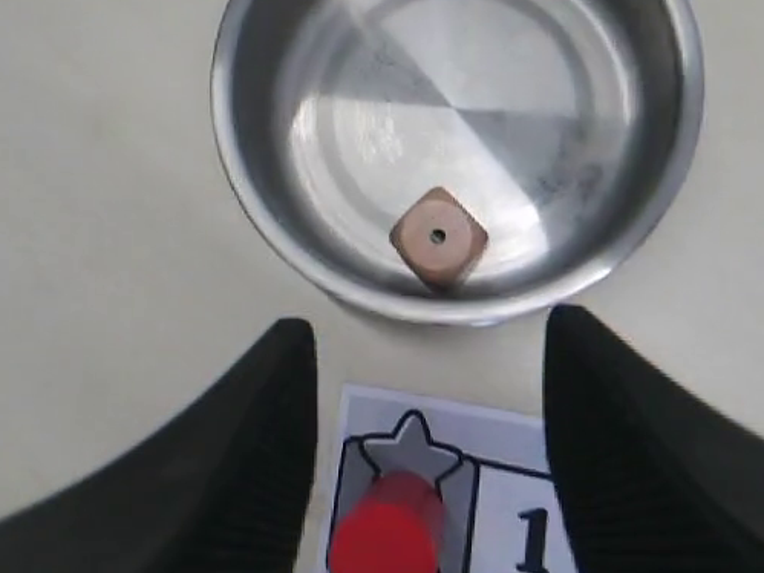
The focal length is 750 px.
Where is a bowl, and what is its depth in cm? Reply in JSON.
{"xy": [457, 23], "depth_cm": 32.2}
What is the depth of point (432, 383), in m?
0.296
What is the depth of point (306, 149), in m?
0.315
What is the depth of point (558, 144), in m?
0.309
